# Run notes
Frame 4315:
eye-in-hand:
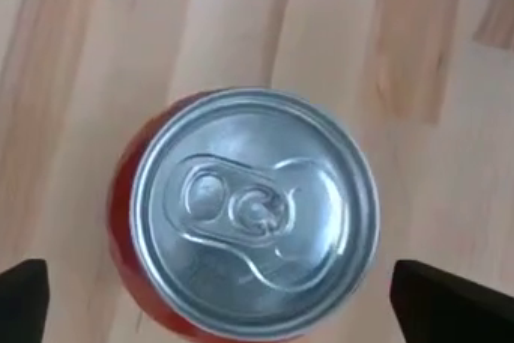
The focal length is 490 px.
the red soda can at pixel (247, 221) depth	10.5 centimetres.
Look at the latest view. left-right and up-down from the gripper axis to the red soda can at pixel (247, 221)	0.2 centimetres right, then 1.5 centimetres up.
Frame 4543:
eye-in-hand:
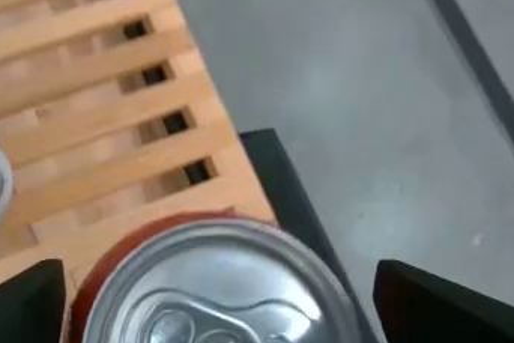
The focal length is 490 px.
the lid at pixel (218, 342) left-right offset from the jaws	0.6 centimetres left.
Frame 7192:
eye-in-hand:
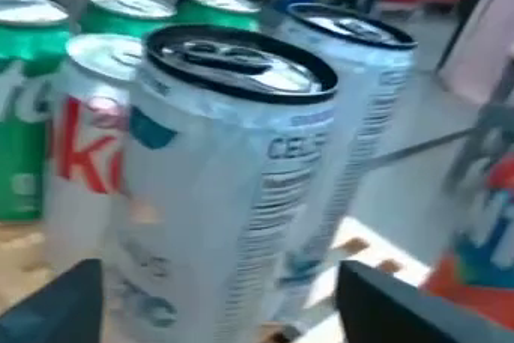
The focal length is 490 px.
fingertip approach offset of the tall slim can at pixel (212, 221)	3.0 centimetres.
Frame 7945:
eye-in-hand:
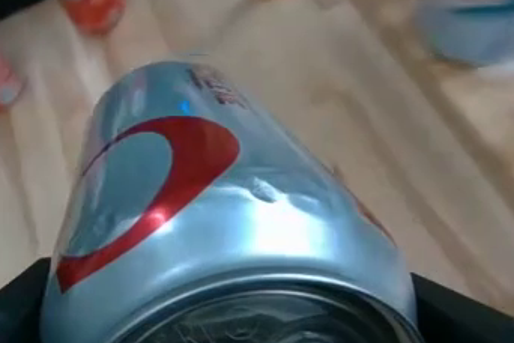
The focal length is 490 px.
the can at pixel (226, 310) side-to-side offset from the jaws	0.5 centimetres left.
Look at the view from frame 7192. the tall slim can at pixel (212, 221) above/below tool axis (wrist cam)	0.3 centimetres up.
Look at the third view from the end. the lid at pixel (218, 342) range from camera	6.9 centimetres.
